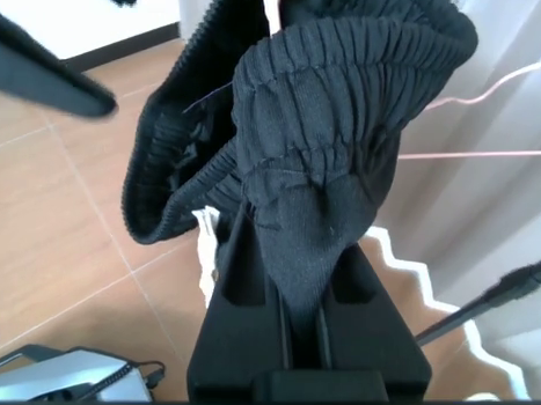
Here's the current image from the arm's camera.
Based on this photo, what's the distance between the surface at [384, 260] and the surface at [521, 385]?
~57.8 centimeters

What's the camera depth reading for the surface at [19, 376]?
~87.3 centimeters

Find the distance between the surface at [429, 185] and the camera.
~114.9 centimeters

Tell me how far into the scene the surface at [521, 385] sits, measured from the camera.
~122.7 centimeters

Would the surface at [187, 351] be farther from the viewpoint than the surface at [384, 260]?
no

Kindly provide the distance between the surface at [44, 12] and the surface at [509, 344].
~225.2 centimeters

